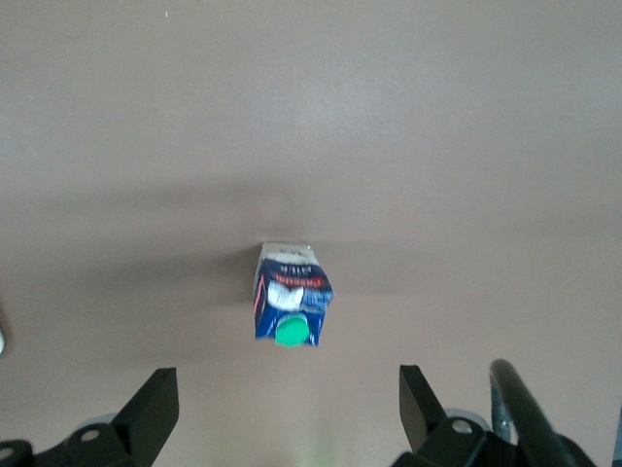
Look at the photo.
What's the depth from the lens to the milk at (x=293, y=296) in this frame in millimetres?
about 363 mm
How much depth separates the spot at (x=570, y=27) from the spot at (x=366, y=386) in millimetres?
about 118 mm
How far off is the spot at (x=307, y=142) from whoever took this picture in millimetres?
about 522 mm
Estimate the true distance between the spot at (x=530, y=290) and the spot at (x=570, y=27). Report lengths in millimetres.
about 389 mm
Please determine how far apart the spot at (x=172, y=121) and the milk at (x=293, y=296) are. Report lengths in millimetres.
about 302 mm
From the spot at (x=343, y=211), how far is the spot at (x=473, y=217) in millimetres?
about 202 mm
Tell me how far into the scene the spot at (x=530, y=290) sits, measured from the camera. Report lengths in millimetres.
about 613 mm
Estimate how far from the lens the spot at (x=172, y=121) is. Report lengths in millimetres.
about 499 mm
